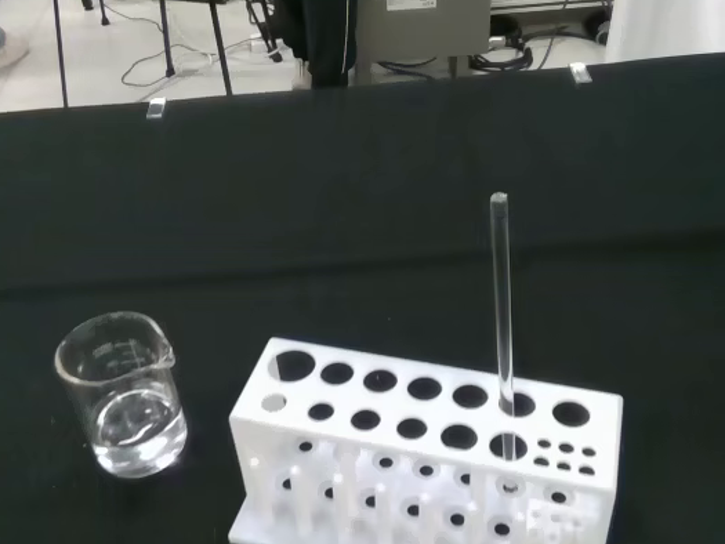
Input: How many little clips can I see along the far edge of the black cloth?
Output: There are two clips along the far edge.
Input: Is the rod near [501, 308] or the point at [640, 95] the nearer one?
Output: rod near [501, 308]
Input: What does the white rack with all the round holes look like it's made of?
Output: It looks like it's made of plastic.
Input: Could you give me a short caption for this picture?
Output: Simple lab equipment set out on a table draped in black cloth.
